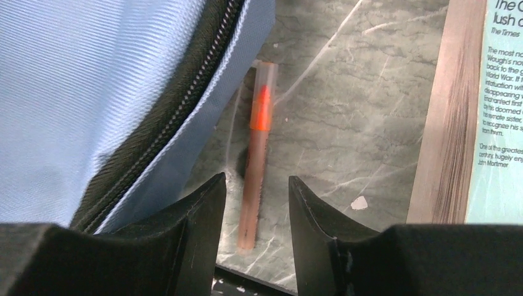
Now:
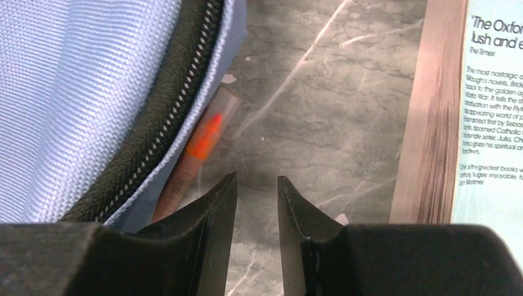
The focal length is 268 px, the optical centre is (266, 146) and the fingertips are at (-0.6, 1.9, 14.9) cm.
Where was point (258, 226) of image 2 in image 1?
[279, 203]
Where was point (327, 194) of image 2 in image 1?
[347, 176]
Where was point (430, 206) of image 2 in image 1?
[449, 188]
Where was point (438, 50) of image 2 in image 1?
[460, 33]
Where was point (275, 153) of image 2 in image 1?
[298, 133]
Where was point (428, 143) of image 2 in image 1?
[448, 125]
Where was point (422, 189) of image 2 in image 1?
[442, 172]
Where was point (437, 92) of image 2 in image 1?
[458, 74]
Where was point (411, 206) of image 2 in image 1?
[430, 190]
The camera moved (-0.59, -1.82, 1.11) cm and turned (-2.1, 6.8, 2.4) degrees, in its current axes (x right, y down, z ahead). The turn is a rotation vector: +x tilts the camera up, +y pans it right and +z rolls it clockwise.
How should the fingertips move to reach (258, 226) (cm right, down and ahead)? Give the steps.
Match in image 1: (279, 203)
Lens distortion: small
Without the rotation = (279, 203) rotated by (2.1, -6.8, -2.4) degrees = (249, 193)
Disparity in y = 193 - 226 = -33 px
Pixels from centre = 193 - 146 = 47 px
Depth = (focal length * move down - pixels from centre * move ahead) / disparity = (268 * (-1.82) - 47 * 1.11) / (-33) = (-487.76 - 52.17) / (-33) = -539.93 / (-33) = 16.4 cm
Right of the camera = (x - centre x) * depth / focal length = (258 - 266) * 16.4 / 268 = -0.5 cm
Down from the camera = (y - centre y) * depth / focal length = (226 - 146) * 16.4 / 268 = 4.9 cm
Offset = (right, down, depth) - fingertips = (-0.5, 4.9, 16.4) - (-0.6, 1.9, 14.9) = (0.1, 3.0, 1.5) cm
Would the fingertips close on that exact spot? no
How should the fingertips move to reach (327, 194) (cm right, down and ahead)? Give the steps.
Match in image 1: (347, 176)
Lens distortion: small
Without the rotation = (347, 176) rotated by (2.1, -6.8, -2.4) degrees = (314, 163)
Disparity in y = 163 - 194 = -31 px
Pixels from centre = 163 - 146 = 17 px
Depth = (focal length * move down - pixels from centre * move ahead) / disparity = (268 * (-1.82) - 17 * 1.11) / (-31) = (-487.76 - 18.87) / (-31) = -506.63 / (-31) = 16.3 cm
Right of the camera = (x - centre x) * depth / focal length = (327 - 266) * 16.3 / 268 = 3.7 cm
Down from the camera = (y - centre y) * depth / focal length = (194 - 146) * 16.3 / 268 = 2.9 cm
Offset = (right, down, depth) - fingertips = (3.7, 2.9, 16.3) - (-0.6, 1.9, 14.9) = (4.3, 1.0, 1.4) cm
Would the fingertips close on that exact spot? no
